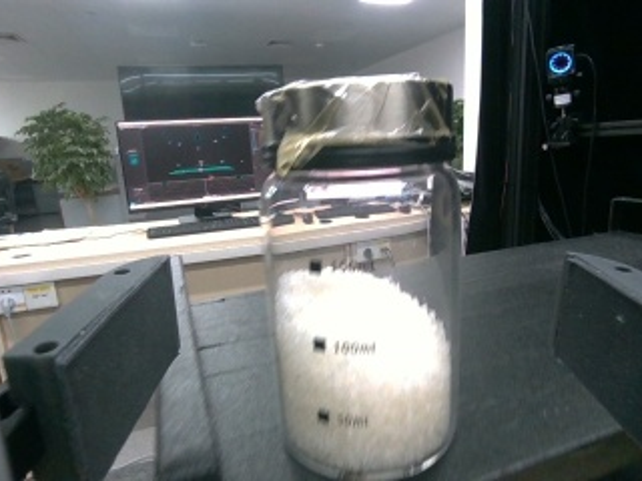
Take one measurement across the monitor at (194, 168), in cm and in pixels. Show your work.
True span: about 34.0 cm
Endpoints: (192, 119), (196, 213)
Span in the image = sqrt((196 - 192)^2 + (213 - 119)^2) = 94 px
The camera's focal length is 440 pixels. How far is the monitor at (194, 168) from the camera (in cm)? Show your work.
Distance = focal length * true span / span in the image = 440 * 34.0 / 94 = 159.1 cm
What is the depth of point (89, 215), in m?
3.27
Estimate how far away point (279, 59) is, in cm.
495.4
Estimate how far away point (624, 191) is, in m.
0.99
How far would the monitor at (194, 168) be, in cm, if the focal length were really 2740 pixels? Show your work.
Distance = focal length * true span / span in the image = 2740 * 34.0 / 94 = 991.1 cm
